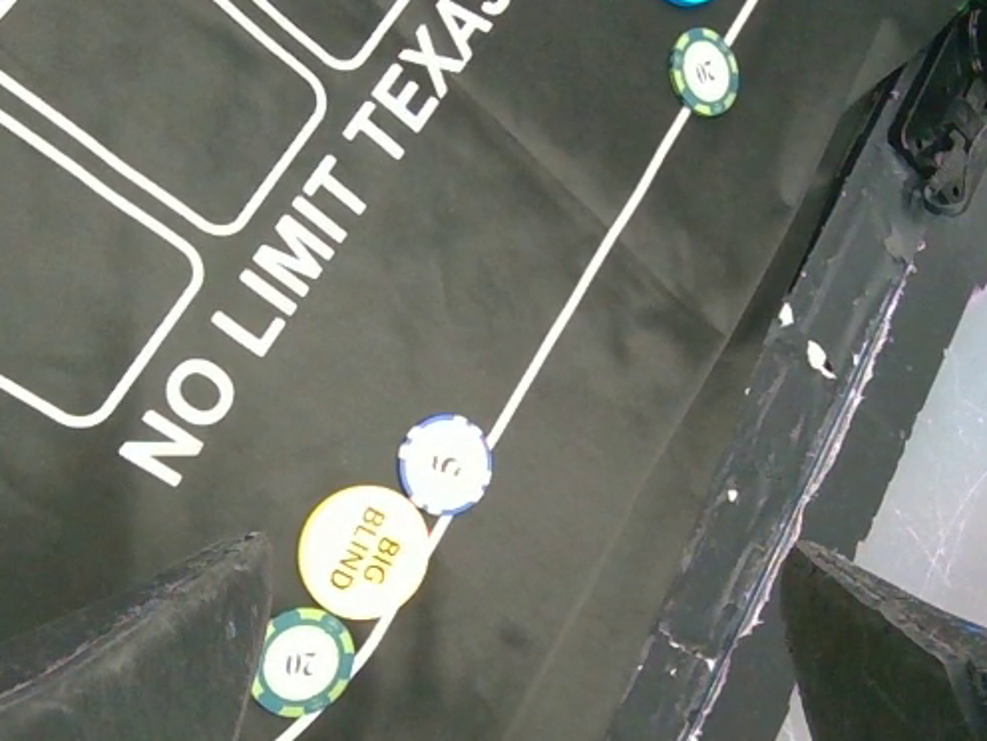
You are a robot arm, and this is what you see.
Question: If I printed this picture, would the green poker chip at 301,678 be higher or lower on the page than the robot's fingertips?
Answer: Lower

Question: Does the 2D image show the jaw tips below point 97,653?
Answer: No

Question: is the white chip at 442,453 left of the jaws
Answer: Yes

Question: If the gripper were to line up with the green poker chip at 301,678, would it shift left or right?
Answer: Left

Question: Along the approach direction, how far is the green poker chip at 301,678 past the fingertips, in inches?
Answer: Approximately 2.2in

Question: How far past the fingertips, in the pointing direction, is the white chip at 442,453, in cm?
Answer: Approximately 13.7cm

